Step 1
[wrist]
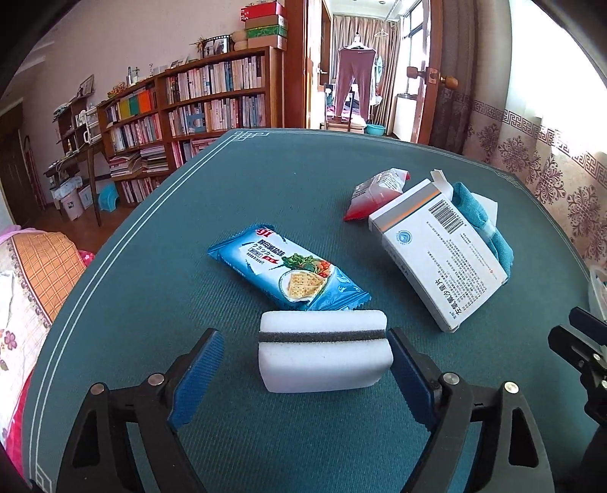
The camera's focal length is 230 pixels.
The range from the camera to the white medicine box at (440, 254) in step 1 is 14.2 cm.
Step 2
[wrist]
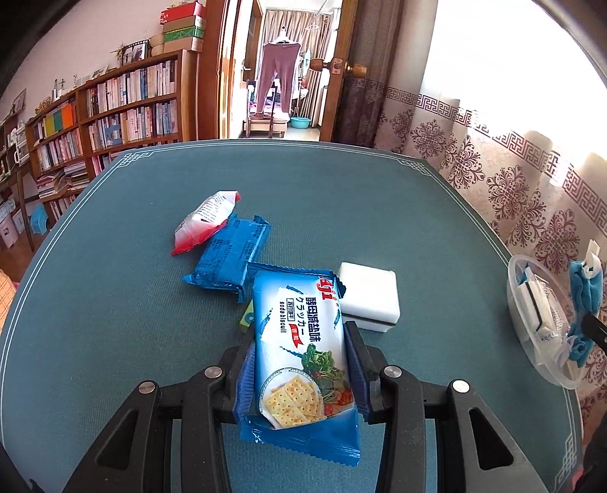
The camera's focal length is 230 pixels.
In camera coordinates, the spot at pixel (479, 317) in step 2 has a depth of 20.3 cm.
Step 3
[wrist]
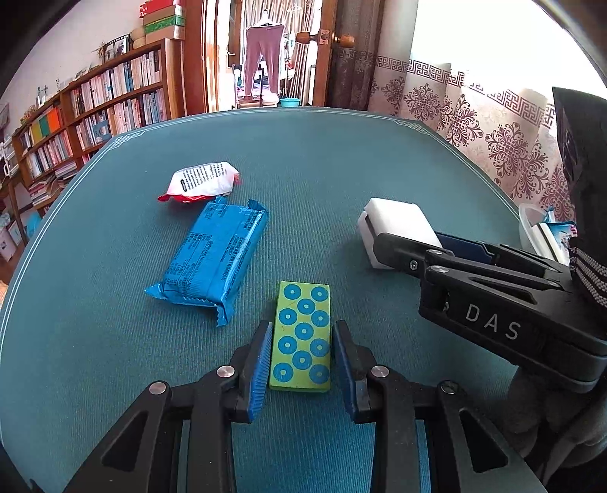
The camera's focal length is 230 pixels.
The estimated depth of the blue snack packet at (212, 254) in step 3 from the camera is 13.2 cm.
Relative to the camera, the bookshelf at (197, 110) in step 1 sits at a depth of 113.8 cm.
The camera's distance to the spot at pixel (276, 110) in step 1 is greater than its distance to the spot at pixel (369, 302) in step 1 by 98.7 cm.
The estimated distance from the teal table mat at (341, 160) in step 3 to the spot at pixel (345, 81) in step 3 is 82.7 cm.
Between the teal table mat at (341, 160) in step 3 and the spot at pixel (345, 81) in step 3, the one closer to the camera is the teal table mat at (341, 160) in step 3.
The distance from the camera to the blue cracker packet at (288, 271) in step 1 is 15.4 cm.
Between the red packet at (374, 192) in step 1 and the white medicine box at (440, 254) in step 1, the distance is 9.0 cm.
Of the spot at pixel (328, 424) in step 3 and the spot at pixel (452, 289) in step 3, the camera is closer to the spot at pixel (452, 289) in step 3.
